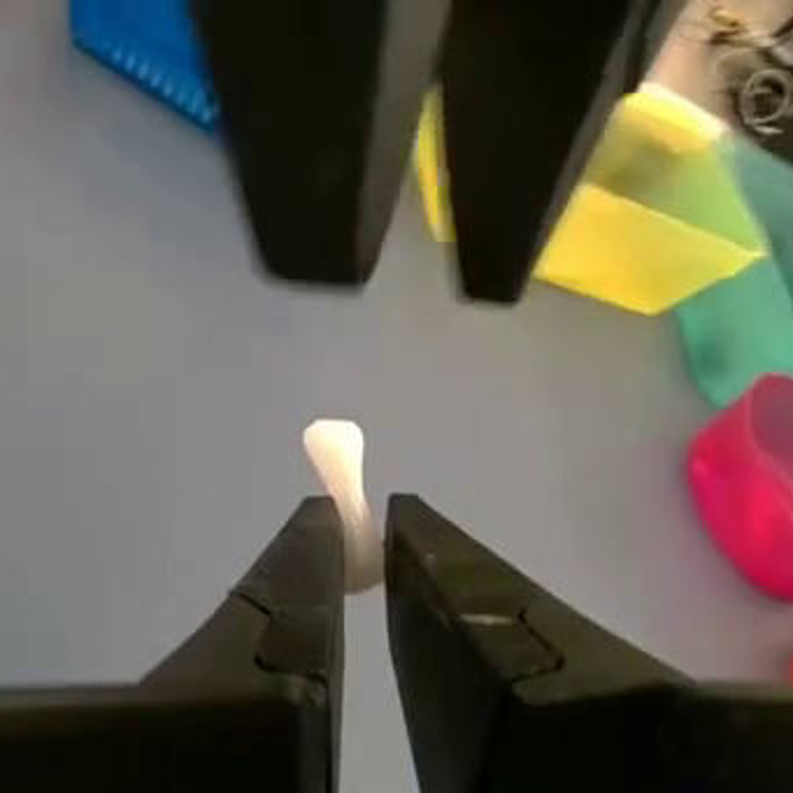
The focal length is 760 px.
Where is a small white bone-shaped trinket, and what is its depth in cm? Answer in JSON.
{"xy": [336, 456], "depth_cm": 11.4}
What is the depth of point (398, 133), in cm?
7.0
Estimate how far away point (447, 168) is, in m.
0.114
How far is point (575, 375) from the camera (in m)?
0.392
